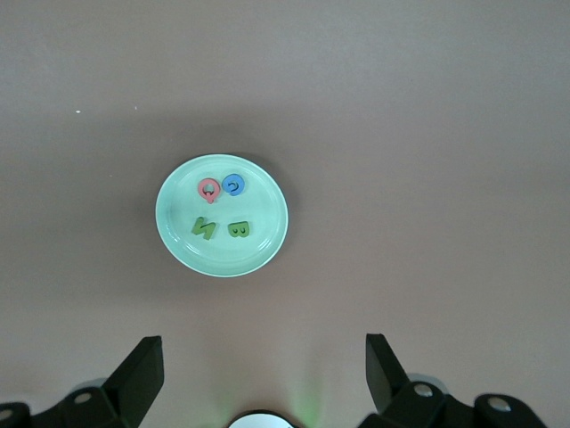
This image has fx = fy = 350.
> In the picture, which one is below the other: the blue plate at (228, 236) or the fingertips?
the fingertips
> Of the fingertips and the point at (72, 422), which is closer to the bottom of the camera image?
the point at (72, 422)
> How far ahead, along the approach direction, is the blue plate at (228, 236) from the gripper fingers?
~38.9 centimetres
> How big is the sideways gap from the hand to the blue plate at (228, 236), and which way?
left by 7.9 centimetres
